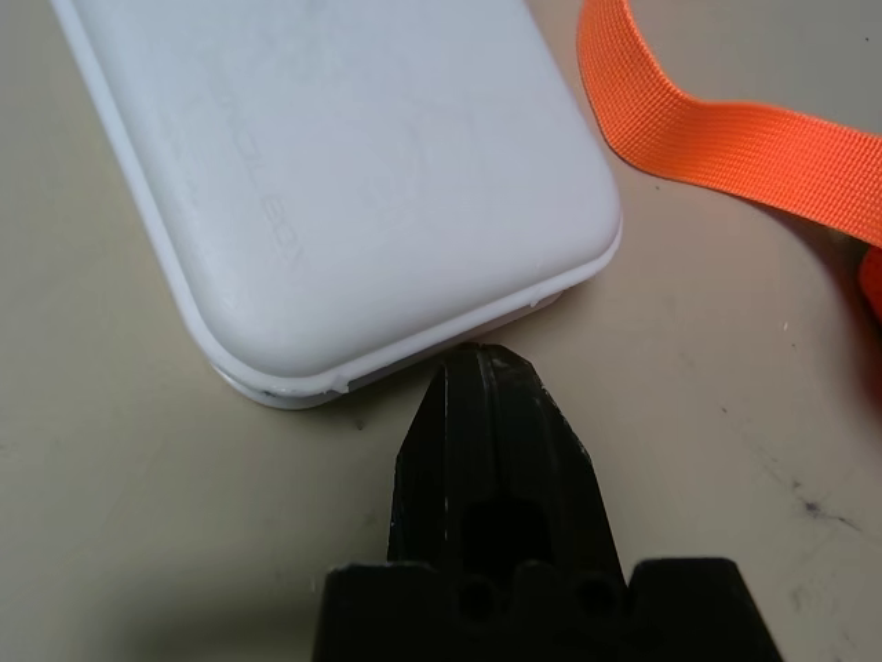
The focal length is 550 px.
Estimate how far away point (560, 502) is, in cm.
7.6
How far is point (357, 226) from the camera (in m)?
0.096
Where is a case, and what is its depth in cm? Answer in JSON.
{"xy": [343, 181], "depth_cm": 9.8}
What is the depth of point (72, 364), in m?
0.099
